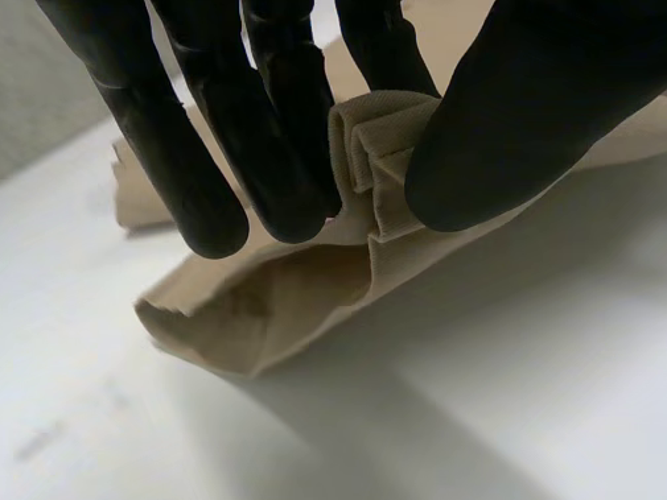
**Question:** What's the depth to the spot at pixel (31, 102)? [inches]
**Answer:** 28.4in.

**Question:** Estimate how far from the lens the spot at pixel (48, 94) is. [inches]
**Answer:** Depth: 28.7in.

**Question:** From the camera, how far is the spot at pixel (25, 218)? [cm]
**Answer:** It's roughly 65.8cm from the lens.

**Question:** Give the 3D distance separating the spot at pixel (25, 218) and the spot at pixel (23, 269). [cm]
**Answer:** Around 10.0cm, point to point.

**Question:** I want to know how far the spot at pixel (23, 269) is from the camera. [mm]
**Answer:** Around 589mm.

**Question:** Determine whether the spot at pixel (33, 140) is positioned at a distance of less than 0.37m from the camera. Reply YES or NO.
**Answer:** NO

